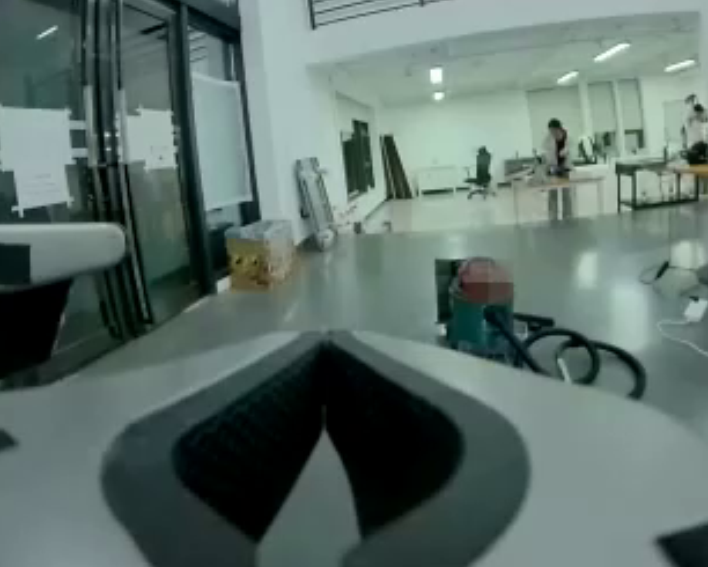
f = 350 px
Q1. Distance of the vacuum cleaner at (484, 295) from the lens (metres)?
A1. Somewhere near 1.683 metres.

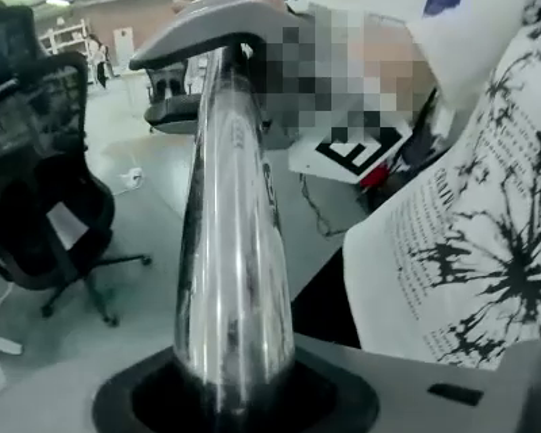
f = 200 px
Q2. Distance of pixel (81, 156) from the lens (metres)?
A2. Somewhere near 0.506 metres.

